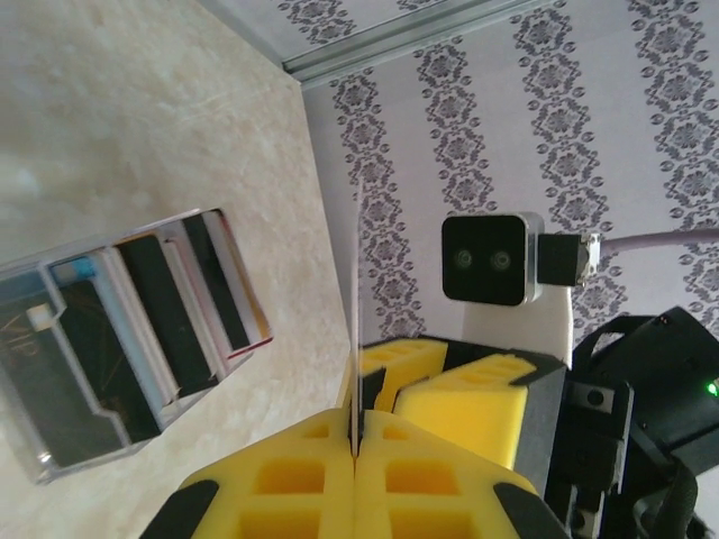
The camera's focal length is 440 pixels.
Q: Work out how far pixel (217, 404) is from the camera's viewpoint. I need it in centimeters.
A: 34.9 centimeters
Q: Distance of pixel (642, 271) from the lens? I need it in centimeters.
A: 56.0 centimeters
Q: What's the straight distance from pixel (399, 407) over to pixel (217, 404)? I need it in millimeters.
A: 261 millimeters
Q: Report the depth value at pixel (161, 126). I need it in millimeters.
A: 348 millimeters
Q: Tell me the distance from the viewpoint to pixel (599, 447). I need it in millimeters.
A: 163 millimeters
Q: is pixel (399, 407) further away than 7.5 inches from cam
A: No
